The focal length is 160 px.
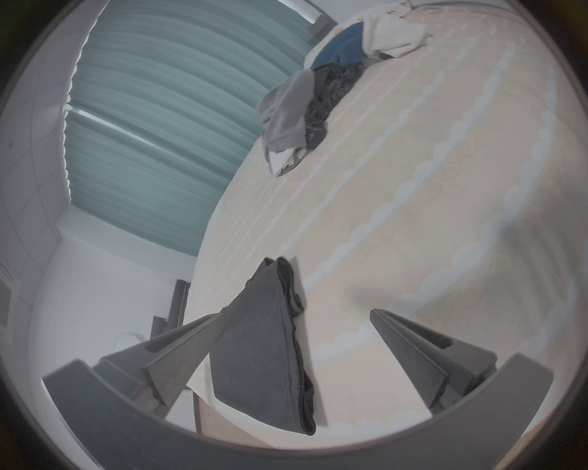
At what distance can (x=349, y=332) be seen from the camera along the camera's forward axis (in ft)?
0.386

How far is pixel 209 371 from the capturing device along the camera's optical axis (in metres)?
0.318

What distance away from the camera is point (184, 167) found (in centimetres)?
142.7

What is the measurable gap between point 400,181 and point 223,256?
549mm

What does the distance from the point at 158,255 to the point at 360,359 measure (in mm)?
2947

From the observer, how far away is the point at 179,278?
212.8 cm

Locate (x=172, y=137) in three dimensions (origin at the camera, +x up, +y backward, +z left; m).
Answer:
(0.964, -1.162, 1.192)

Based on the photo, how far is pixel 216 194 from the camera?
1.749 metres

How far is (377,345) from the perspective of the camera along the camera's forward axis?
9.5 centimetres

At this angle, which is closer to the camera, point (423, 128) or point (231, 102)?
point (423, 128)

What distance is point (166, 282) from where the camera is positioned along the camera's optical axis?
209.8 cm

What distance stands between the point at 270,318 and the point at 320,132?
317mm

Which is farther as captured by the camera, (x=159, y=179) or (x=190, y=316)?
(x=159, y=179)

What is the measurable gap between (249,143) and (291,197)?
4.751 feet

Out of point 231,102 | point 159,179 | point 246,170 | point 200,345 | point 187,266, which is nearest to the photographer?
point 200,345

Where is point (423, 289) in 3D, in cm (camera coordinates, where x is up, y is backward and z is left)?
(-3.7, -8.7, -8.9)

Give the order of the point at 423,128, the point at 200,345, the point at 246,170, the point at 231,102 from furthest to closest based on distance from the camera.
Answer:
1. the point at 231,102
2. the point at 246,170
3. the point at 423,128
4. the point at 200,345

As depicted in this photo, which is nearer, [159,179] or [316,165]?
[316,165]

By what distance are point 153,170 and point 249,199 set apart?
1763 mm

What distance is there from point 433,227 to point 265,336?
21.3 centimetres

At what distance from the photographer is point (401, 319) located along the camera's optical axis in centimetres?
6.5

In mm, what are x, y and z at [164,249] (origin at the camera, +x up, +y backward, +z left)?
(-232, -2163, 2122)

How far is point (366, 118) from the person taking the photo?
0.196 m
